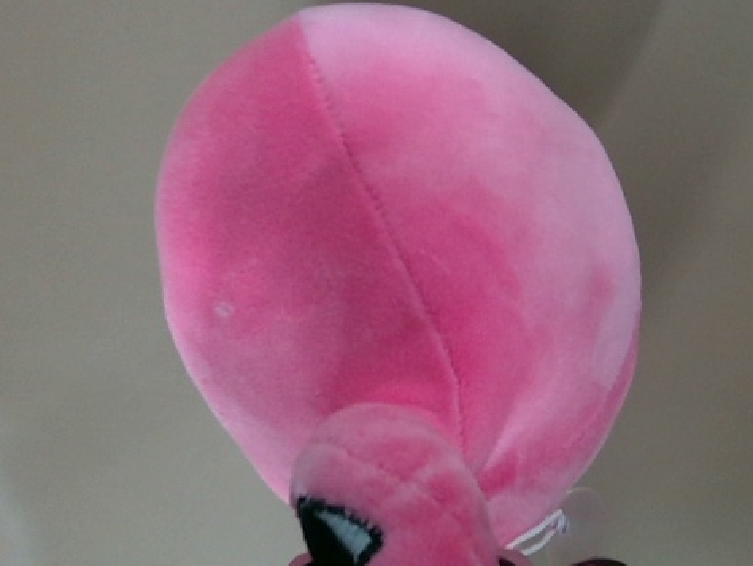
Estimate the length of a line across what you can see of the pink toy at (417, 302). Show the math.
Real span ≈ 15.5 cm
Edges: (277, 26), (530, 525)
Apparent span = √((530 − 277)² + (525 − 26)²) = 559 px
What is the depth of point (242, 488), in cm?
49.7
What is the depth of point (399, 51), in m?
0.162
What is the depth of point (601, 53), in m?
0.309
